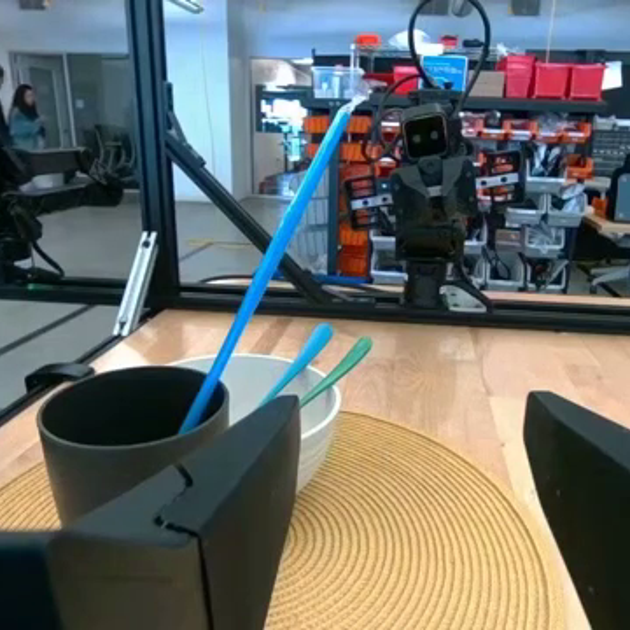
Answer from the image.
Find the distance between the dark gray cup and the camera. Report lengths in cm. Depth: 26.1cm.
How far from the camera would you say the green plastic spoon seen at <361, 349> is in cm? Its depth is about 40.1cm.
